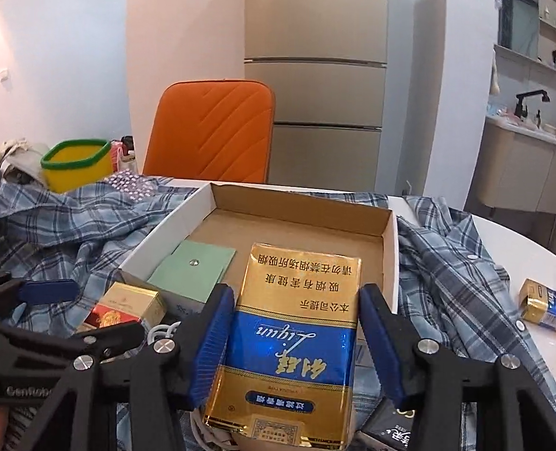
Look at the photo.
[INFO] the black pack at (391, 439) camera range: 5.0 in.
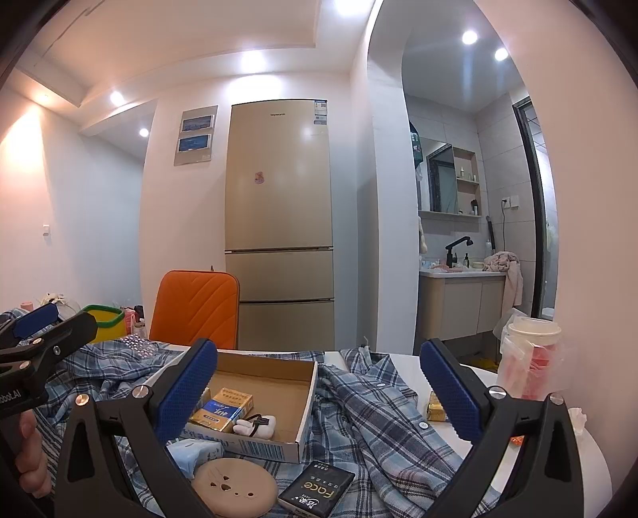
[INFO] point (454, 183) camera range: 64.9 in.
